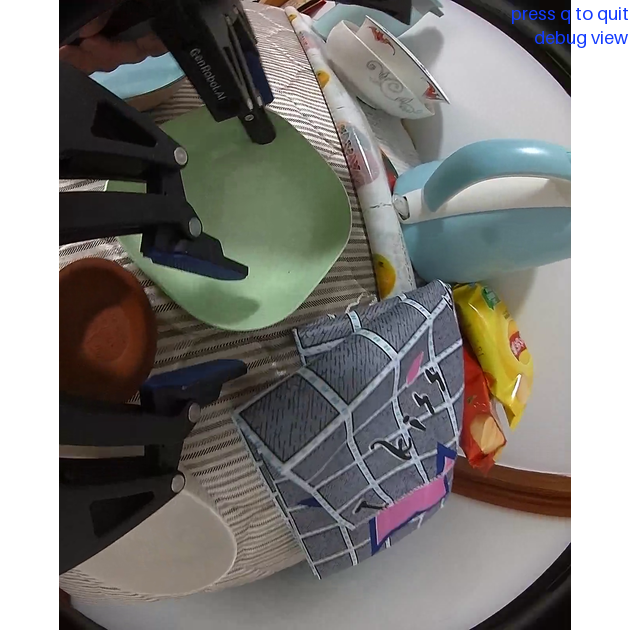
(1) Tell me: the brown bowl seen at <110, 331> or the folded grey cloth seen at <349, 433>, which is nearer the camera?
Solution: brown bowl
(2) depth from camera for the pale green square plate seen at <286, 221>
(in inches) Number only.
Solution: 6.5
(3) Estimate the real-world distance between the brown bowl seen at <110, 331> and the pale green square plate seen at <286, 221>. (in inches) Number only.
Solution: 5.3
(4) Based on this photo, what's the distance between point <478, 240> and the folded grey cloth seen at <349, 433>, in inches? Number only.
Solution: 7.7
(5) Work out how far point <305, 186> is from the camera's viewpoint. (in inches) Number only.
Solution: 6.4
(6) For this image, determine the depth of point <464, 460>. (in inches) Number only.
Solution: 13.5
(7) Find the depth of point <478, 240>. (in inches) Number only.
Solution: 6.7
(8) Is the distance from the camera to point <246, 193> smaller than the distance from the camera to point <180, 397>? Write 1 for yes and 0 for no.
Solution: 0
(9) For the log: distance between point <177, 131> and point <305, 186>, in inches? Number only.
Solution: 4.2
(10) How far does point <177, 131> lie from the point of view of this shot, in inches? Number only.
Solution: 4.5
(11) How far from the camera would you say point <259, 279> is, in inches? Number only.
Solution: 5.9
